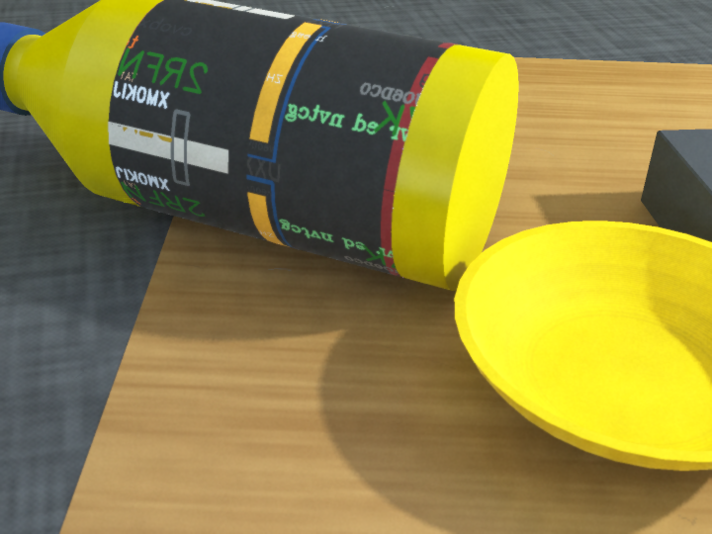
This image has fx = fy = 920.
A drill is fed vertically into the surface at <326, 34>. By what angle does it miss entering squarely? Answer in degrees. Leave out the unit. 4
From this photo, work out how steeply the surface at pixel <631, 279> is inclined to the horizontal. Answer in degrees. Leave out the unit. 45
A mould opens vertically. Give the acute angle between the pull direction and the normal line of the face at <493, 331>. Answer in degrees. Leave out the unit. 45
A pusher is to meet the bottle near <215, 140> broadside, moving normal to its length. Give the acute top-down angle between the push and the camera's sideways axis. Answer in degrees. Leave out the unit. 68
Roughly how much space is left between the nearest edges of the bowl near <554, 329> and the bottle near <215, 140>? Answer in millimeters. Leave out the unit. 6
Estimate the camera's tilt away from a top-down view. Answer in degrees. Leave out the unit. 55
